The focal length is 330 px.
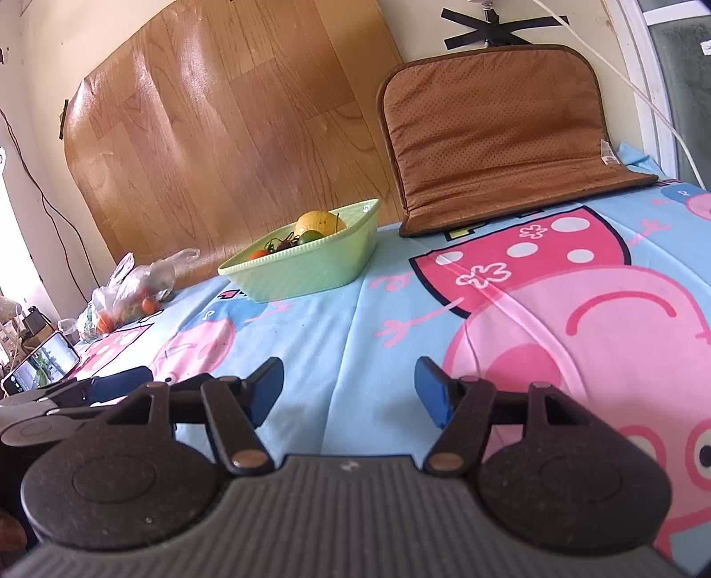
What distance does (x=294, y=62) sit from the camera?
0.409 metres

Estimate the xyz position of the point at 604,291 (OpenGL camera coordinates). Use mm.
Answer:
(162, -3, -164)

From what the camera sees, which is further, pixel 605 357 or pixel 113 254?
pixel 113 254

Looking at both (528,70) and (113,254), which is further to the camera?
(113,254)

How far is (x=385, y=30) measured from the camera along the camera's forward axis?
0.369 m

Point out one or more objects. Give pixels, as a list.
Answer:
- phone [40,363]

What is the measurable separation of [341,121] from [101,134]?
1.735ft

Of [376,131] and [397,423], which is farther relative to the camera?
[376,131]

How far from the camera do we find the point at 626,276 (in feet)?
0.536

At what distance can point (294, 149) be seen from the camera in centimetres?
49.4

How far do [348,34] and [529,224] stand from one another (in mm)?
362

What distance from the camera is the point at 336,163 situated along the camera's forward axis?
50.4 centimetres

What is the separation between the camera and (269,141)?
19.20 inches

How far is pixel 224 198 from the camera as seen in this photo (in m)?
0.554

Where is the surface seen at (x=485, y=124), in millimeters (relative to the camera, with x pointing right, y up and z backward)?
(200, 237, -413)

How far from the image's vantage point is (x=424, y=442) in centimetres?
13.5

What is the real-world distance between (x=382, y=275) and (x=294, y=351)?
11.4 centimetres

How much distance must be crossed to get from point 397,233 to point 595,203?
0.252 m
